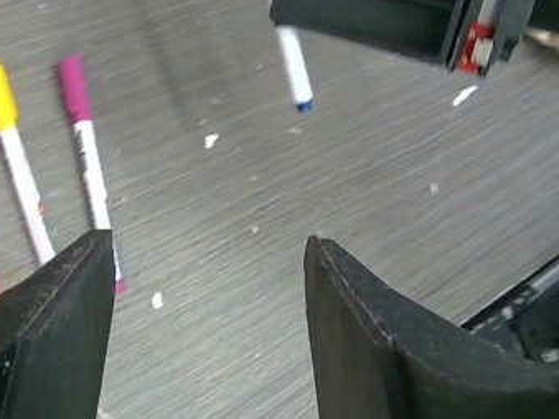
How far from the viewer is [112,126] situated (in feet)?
1.237

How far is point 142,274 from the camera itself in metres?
0.371

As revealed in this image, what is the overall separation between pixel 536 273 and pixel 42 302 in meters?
0.510

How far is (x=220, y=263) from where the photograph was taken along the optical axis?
0.398 meters

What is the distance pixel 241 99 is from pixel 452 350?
357 mm

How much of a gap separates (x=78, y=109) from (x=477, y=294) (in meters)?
0.322

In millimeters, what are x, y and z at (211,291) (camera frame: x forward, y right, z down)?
(392, -41, 49)

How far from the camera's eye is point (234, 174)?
41.4 cm

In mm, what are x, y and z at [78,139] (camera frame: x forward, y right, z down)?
(363, -116, -41)

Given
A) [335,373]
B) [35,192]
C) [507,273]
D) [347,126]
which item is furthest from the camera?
[507,273]

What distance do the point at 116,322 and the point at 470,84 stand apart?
0.350 metres

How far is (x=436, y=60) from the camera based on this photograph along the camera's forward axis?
0.267 meters

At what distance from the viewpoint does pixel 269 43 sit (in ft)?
1.464

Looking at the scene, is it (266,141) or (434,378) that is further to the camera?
(266,141)

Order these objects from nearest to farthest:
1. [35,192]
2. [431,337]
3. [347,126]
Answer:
[431,337], [35,192], [347,126]

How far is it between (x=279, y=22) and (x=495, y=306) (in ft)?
1.049

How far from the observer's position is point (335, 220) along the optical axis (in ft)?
1.470

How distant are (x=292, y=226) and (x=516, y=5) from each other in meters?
0.219

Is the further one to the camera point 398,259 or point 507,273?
point 507,273

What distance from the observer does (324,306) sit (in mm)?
121

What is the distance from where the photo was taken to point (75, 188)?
1.178 feet

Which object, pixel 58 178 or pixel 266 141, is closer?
pixel 58 178

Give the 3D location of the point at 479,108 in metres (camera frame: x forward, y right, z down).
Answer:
(0.542, 0.162, -0.084)
